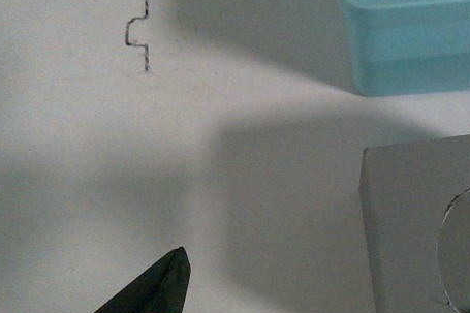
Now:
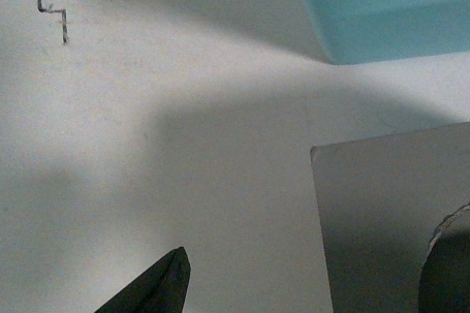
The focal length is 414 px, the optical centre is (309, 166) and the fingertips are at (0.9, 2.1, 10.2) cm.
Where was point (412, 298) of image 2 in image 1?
[432, 249]
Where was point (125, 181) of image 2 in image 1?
[191, 182]
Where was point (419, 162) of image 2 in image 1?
[437, 160]
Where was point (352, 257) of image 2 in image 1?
[390, 222]
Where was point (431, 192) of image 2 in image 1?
[445, 180]
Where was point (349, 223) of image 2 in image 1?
[388, 199]
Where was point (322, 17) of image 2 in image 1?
[364, 62]
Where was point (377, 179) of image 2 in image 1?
[408, 170]
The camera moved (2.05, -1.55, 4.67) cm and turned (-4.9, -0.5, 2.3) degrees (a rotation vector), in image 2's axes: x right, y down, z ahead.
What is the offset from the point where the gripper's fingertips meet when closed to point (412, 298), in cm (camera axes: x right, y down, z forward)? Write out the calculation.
Same point in image 1: (432, 249)
Lens distortion: small
With the camera's turn undone = (432, 249) rotated by (4.9, 0.5, -2.3) degrees = (437, 208)
Parallax in y = 208 − 298 = -90 px
Pixels from centre = 208 − 166 = 42 px
Depth = (focal length × move down − pixels from centre × move ahead) / parallax = (414 × (-1.55) − 42 × 4.67) / (-90) = (-641.7 − 196.14) / (-90) = -837.84 / (-90) = 9.3 cm
Right of the camera = (x − centre x) × depth / focal length = (412 − 309) × 9.3 / 414 = 2.3 cm
Down from the camera = (y − centre y) × depth / focal length = (298 − 166) × 9.3 / 414 = 3.0 cm
Offset = (right, down, depth) − fingertips = (2.3, 3.0, 9.3) − (0.9, 2.1, 10.2) = (1.4, 0.9, -0.9) cm
Between the fingers? yes
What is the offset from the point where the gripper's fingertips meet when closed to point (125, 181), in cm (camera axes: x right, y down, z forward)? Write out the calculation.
Same point in image 1: (191, 182)
Lens distortion: small
With the camera's turn undone = (191, 182) rotated by (4.9, 0.5, -2.3) degrees = (195, 151)
Parallax in x = 195 − 125 = 70 px
Pixels from centre = 195 − 309 = -114 px
Depth = (focal length × move right − pixels from centre × move ahead) / parallax = (414 × 2.05 − (-114) × 4.67) / 70 = (848.7 − (-532.38)) / 70 = 1381.08 / 70 = 19.7 cm
Right of the camera = (x − centre x) × depth / focal length = (125 − 309) × 19.7 / 414 = -8.8 cm
Down from the camera = (y − centre y) × depth / focal length = (181 − 166) × 19.7 / 414 = 0.7 cm
Offset = (right, down, depth) − fingertips = (-8.8, 0.7, 19.7) − (0.9, 2.1, 10.2) = (-9.7, -1.4, 9.5) cm
Between the fingers? no
